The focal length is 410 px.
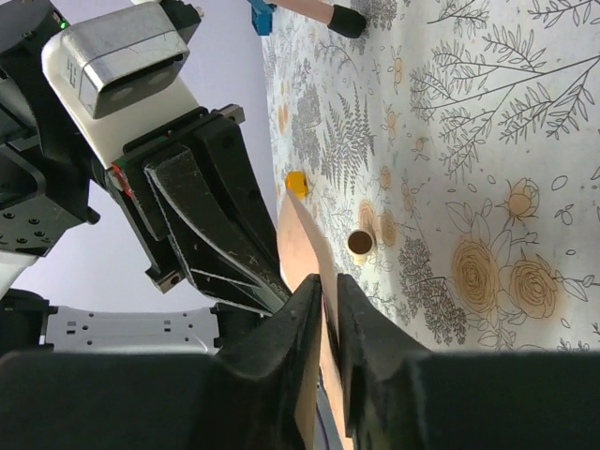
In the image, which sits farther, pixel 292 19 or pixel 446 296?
pixel 292 19

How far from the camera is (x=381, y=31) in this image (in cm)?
28.2

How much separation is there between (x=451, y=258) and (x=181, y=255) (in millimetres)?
155

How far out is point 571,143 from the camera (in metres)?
0.143

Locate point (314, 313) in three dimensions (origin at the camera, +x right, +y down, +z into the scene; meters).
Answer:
(0.004, 0.023, 0.106)

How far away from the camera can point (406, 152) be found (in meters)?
0.267

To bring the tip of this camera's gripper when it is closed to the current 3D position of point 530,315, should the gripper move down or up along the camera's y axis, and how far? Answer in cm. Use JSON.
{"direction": "down", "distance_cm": 2.1}

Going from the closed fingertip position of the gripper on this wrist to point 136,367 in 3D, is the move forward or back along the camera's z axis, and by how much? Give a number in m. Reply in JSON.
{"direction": "back", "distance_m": 0.115}

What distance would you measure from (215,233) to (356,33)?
19.9 centimetres

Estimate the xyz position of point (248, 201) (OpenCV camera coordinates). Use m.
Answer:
(-0.027, -0.013, 0.224)

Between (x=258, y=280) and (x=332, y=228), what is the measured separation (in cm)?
24.1

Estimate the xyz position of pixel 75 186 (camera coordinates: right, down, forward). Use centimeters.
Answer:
(-15.2, -2.6, 28.6)

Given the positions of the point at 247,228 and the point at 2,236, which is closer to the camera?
the point at 247,228

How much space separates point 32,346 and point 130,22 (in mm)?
417

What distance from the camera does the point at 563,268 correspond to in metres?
0.152

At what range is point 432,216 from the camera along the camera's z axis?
244 millimetres

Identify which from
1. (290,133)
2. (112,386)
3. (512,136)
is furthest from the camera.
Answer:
(290,133)

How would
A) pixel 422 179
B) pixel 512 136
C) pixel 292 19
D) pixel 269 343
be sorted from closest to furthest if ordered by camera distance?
pixel 269 343, pixel 512 136, pixel 422 179, pixel 292 19

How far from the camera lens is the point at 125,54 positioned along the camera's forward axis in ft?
0.519

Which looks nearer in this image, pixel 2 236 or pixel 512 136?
pixel 512 136

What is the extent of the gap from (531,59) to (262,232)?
0.150 metres

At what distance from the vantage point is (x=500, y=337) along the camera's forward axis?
19.4cm

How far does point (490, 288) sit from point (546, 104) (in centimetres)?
9.1

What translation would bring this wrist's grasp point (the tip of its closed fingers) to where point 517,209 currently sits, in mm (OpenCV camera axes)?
(86, -27, 25)

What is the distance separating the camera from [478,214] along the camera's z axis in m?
0.201

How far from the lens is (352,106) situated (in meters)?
0.354

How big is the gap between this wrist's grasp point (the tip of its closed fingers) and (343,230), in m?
0.272
